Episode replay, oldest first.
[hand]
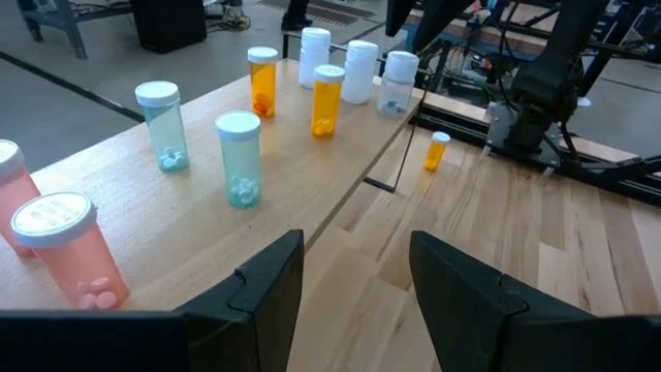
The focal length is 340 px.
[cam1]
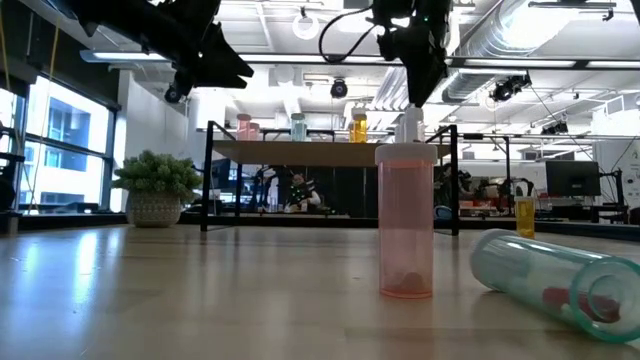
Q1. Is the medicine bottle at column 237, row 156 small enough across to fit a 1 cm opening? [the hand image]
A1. No.

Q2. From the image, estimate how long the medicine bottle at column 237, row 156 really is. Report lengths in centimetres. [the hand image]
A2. 6.4 cm.

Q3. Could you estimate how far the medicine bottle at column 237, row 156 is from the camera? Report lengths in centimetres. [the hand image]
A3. 20.5 cm.

